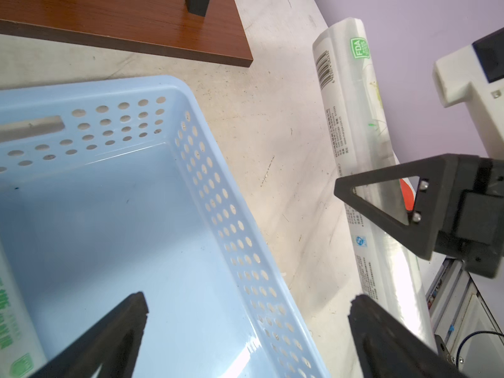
| tool tip to the light blue basket near x=118, y=208 along axis (cm) | 11.2 |
| required lateral move for the light blue basket near x=118, y=208 | left |
